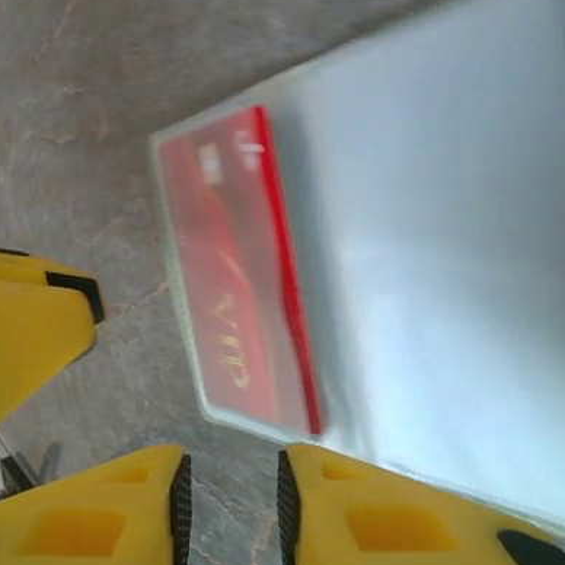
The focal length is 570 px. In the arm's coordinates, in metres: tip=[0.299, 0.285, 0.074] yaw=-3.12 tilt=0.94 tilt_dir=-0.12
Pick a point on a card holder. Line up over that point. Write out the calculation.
Card holder: at (460, 245)
Spot straight below the gripper: (443, 362)
Error right in the picture ~ 0.000 m
Error up in the picture ~ 0.027 m
Picture right, in the arm's axes = (cos(yaw), sin(yaw)) = (cos(-3.12), sin(-3.12)) = (-1.000, -0.022)
Picture up, in the arm's axes = (-sin(yaw), cos(yaw)) = (0.022, -1.000)
Move = error right * picture right + error up * picture up = 0.000 * (-1.000, -0.022) + 0.027 * (0.022, -1.000) = (0.001, -0.027) m
Target = tip + move = (0.299, 0.285) + (0.001, -0.027) = (0.300, 0.258) m
Distance to move = sqrt(0.001**2 + (-0.027)**2) = 0.027 m
Lined up before the move (within 0.02 m)? 0.027 >= 0.02, so no
